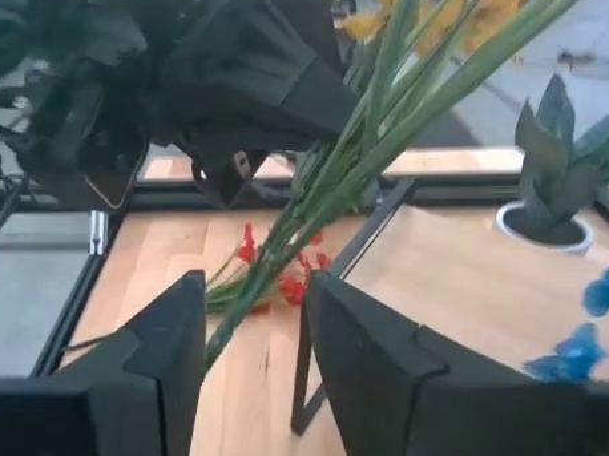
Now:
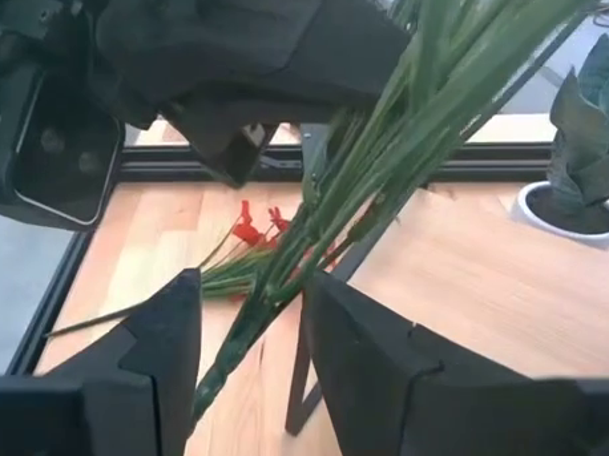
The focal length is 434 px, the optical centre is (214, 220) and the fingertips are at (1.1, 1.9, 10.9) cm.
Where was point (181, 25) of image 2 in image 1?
[216, 72]
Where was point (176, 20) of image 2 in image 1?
[213, 68]
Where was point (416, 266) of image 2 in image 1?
[407, 270]
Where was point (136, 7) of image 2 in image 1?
[188, 56]
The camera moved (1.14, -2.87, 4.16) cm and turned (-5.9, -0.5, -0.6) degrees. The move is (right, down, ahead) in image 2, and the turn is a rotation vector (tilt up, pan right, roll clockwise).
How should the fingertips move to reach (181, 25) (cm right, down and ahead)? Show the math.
Same point in image 1: (216, 72)
Lens distortion: small
Corrected for the turn = (216, 72) rotated by (5.9, 0.5, 0.6) degrees = (222, 20)
Disparity in x = 222 - 181 = 41 px
Pixels from centre = 222 - 214 = 8 px
Depth = (focal length * move right - pixels from centre * move ahead) / disparity = (434 * 1.14 - 8 * 4.16) / 41 = (494.76 - 33.28) / 41 = 461.48 / 41 = 11.3 cm
Right of the camera = (x - centre x) * depth / focal length = (181 - 214) * 11.3 / 434 = -0.9 cm
Down from the camera = (y - centre y) * depth / focal length = (25 - 220) * 11.3 / 434 = -5.1 cm
Offset = (right, down, depth) - fingertips = (-0.9, -5.1, 11.3) - (1.1, 1.9, 10.9) = (-2.0, -7.0, 0.4) cm
Between the fingers? no
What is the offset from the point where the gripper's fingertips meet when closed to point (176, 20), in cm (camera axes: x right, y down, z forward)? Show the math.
Same point in image 1: (213, 68)
Lens distortion: small
Corrected for the turn = (213, 68) rotated by (5.9, 0.5, 0.6) degrees = (219, 16)
Disparity in x = 219 - 176 = 43 px
Pixels from centre = 219 - 214 = 5 px
Depth = (focal length * move right - pixels from centre * move ahead) / disparity = (434 * 1.14 - 5 * 4.16) / 43 = (494.76 - 20.8) / 43 = 473.96 / 43 = 11.0 cm
Right of the camera = (x - centre x) * depth / focal length = (176 - 214) * 11.0 / 434 = -1.0 cm
Down from the camera = (y - centre y) * depth / focal length = (20 - 220) * 11.0 / 434 = -5.1 cm
Offset = (right, down, depth) - fingertips = (-1.0, -5.1, 11.0) - (1.1, 1.9, 10.9) = (-2.1, -7.0, 0.1) cm
Between the fingers? no
